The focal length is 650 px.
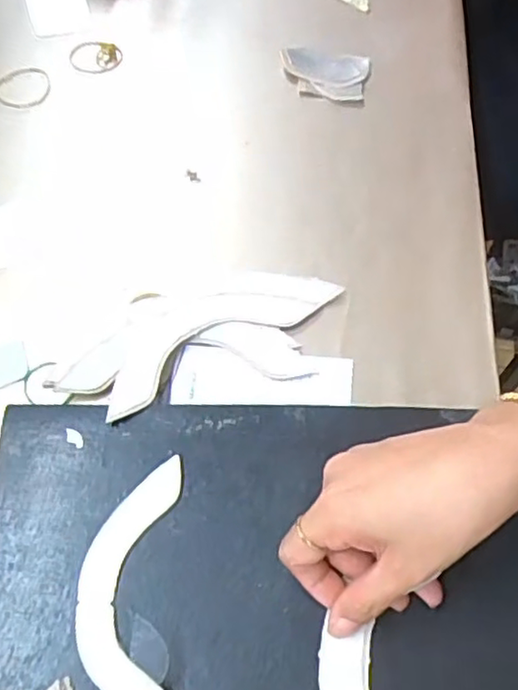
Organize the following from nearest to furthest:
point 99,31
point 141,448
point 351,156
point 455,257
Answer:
1. point 141,448
2. point 455,257
3. point 351,156
4. point 99,31

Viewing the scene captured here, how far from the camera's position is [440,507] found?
0.285 metres

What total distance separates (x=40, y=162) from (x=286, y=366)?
0.863 feet

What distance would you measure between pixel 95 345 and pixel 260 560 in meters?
0.181

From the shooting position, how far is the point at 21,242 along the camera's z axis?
0.474m

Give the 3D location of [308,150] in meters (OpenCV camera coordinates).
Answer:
(0.040, -0.158, 0.536)

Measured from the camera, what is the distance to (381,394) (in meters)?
0.422

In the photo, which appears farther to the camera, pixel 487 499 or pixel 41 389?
pixel 41 389

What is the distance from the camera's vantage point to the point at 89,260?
0.465 m

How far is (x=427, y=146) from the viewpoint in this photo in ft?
1.798

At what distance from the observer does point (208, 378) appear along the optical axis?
423 mm

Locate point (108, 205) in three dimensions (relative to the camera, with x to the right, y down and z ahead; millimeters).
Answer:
(-113, -105, 495)

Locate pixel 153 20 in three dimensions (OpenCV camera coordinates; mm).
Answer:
(-95, -292, 598)

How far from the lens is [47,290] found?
449 millimetres

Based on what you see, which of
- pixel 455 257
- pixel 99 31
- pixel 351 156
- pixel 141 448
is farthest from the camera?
pixel 99 31

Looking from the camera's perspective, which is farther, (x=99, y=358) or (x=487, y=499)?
(x=99, y=358)

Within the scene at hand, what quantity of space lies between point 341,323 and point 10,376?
0.222m

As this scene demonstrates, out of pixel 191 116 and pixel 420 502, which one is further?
pixel 191 116

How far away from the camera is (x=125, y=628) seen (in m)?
0.326

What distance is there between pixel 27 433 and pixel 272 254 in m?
0.211

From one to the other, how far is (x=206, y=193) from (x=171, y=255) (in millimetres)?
68

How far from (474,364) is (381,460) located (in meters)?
0.151

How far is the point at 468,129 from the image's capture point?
1.816 ft
